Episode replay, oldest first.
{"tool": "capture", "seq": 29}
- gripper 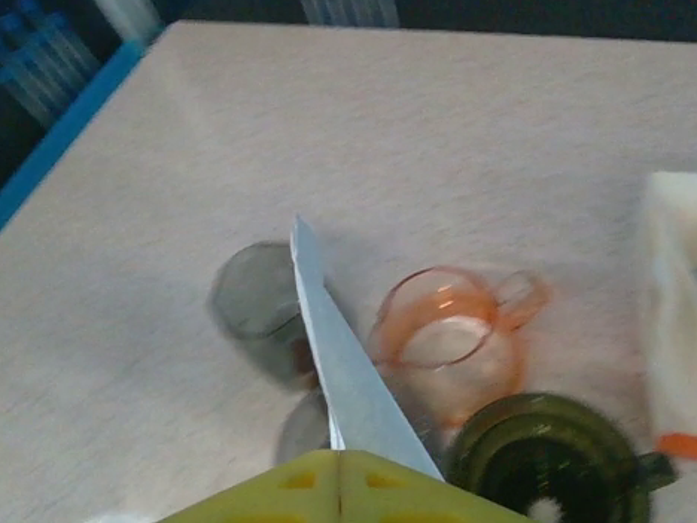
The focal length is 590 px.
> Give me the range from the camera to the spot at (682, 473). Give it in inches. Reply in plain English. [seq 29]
About 14.6 inches.
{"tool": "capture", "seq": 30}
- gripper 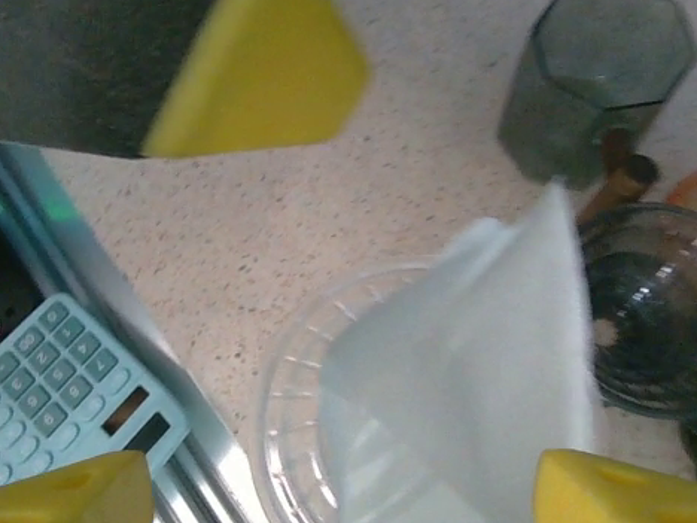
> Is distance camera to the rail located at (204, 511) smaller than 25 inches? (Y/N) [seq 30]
Y
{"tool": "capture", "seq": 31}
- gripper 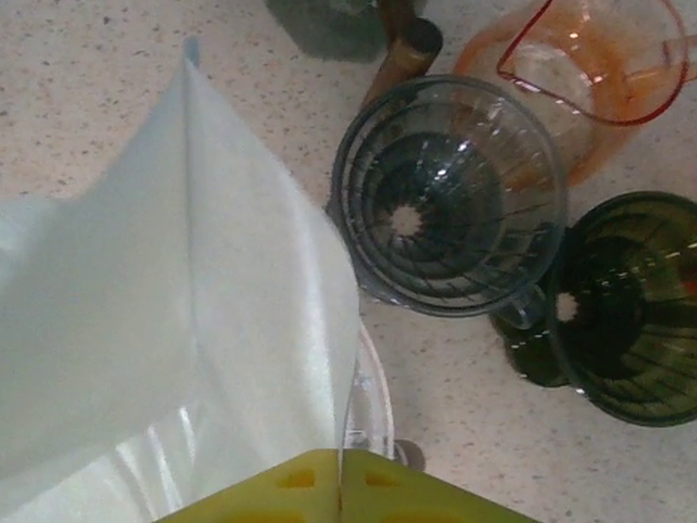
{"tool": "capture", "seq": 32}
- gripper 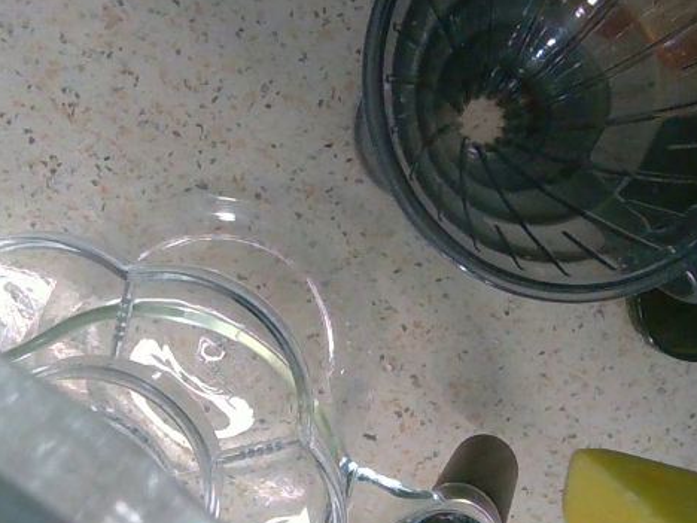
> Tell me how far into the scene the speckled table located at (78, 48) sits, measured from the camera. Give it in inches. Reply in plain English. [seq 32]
That's 8.0 inches.
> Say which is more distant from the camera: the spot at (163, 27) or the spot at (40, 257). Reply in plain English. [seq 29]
I think the spot at (163, 27).
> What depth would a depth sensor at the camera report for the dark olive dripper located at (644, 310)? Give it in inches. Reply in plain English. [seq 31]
About 12.5 inches from the camera.
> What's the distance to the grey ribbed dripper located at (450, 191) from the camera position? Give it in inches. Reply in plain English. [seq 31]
It's 12.2 inches away.
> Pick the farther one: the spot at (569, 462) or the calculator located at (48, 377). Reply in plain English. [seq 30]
The more distant is the calculator located at (48, 377).
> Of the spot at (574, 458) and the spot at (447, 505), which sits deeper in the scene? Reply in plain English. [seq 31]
The more distant is the spot at (574, 458).
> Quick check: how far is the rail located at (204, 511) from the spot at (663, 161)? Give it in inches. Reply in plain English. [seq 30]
They're about 14.5 inches apart.
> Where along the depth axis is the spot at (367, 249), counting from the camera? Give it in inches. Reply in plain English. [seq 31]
About 10.1 inches from the camera.
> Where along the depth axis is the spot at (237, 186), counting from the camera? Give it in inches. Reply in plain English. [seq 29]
It's 24.9 inches away.
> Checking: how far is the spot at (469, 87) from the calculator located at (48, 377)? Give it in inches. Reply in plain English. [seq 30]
13.4 inches or so.
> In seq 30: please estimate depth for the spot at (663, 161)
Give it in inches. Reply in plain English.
It's roughly 15.3 inches from the lens.
